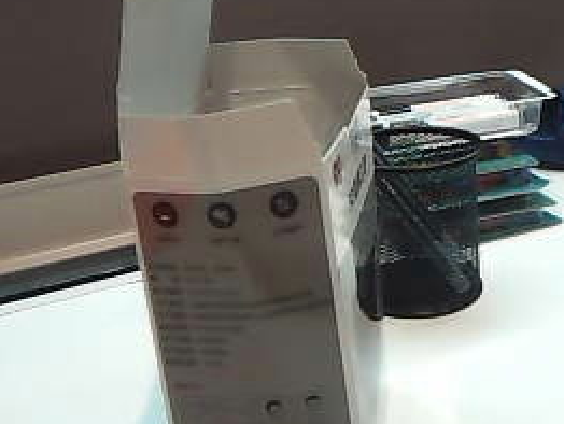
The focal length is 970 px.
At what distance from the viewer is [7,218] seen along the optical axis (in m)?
0.748

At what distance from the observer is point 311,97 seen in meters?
0.477

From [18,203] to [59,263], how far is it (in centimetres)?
5.7

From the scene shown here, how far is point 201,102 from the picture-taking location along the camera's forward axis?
46.7 centimetres

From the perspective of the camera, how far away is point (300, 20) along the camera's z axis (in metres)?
0.821

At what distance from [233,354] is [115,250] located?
0.375m

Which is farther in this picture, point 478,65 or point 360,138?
point 478,65

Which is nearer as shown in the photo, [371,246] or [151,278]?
[151,278]

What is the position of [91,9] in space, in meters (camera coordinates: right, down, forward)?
(-0.145, -0.155, 0.757)

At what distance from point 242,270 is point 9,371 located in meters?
0.268

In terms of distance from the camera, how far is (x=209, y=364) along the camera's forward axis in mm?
391

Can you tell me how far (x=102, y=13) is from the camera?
30.01 inches

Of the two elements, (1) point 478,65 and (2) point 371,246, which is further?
(1) point 478,65

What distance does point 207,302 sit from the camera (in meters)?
0.379

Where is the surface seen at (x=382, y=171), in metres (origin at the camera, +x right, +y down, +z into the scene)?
(0.058, -0.024, 0.566)

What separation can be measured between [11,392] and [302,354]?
244 millimetres

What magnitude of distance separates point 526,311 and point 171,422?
265mm

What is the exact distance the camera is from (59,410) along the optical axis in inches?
21.35

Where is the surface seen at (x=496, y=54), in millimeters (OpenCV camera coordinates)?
(202, -148, 903)

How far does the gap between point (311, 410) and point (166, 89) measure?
140mm

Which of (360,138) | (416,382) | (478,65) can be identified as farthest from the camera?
(478,65)

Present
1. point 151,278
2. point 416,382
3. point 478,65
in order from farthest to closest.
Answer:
1. point 478,65
2. point 416,382
3. point 151,278

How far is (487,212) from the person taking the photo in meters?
0.698
